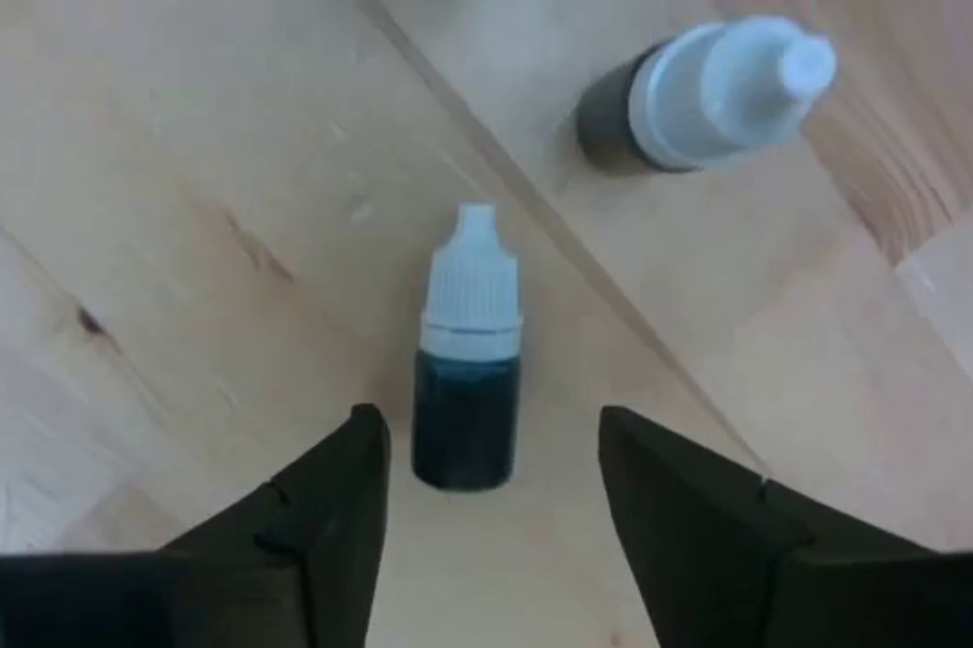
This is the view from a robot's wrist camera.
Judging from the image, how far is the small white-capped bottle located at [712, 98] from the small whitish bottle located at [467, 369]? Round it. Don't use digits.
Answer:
Two inches.
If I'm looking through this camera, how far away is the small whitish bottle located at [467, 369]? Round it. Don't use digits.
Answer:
Four inches.
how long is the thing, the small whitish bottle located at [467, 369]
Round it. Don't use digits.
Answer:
Two inches.
